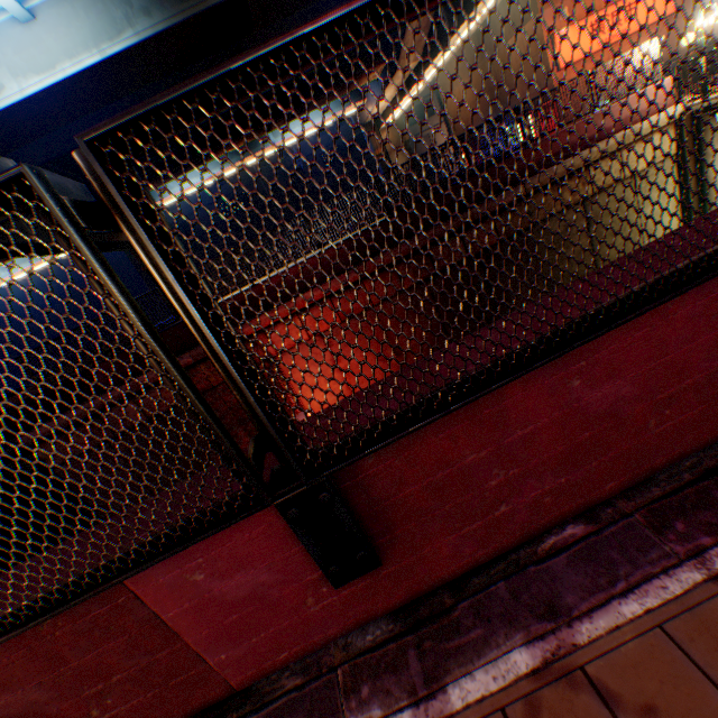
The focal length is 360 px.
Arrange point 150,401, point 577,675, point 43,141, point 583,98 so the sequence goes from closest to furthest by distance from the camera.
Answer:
point 583,98 < point 577,675 < point 150,401 < point 43,141

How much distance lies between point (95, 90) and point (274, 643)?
14.5m

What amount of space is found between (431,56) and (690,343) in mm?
22641

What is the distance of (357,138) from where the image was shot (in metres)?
40.2

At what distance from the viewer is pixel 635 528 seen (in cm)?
169

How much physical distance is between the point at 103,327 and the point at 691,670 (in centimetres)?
225

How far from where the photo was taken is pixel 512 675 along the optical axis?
146 cm

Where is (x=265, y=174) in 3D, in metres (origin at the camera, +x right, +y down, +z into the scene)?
(-10.40, -20.48, 39.84)

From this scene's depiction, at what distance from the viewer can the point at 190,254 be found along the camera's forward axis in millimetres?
1007

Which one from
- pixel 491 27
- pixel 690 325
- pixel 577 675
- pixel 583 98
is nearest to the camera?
pixel 583 98

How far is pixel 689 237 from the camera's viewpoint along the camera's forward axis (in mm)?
1828

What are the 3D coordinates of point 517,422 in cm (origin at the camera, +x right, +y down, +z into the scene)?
(71, 28, 161)

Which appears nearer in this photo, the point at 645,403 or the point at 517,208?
the point at 645,403

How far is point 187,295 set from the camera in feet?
3.35

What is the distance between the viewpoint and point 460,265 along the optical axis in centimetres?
1230

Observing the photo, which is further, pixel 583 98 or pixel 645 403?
pixel 645 403

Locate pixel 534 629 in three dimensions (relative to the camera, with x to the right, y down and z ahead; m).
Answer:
(0.76, 1.17, 1.54)

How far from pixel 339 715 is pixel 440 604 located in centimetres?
63

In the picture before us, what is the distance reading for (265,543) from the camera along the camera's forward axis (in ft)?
5.18

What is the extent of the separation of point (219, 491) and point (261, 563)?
37 centimetres

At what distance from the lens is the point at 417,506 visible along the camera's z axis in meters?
1.66

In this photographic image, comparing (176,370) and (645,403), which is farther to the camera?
(645,403)

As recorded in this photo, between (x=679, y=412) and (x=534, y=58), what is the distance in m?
24.6
